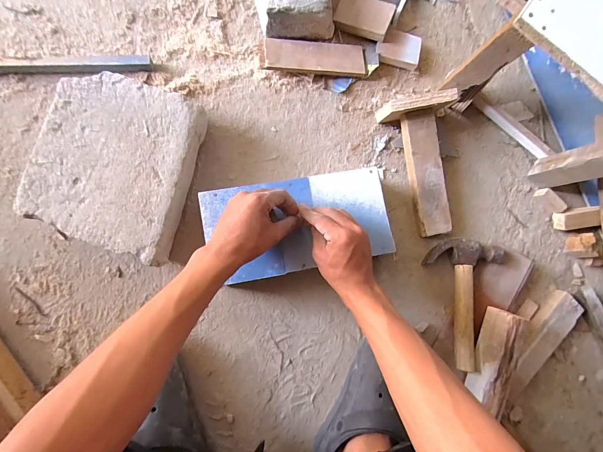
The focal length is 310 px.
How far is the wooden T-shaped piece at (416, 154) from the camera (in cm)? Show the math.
Opposite edges: (424, 92), (424, 237)
Real size ≈ 24.4 cm
Apparent size = 237 - 92 = 145 px
Distance = focal length · real size / apparent size = 310 · 24.4 / 145 = 52.2 cm
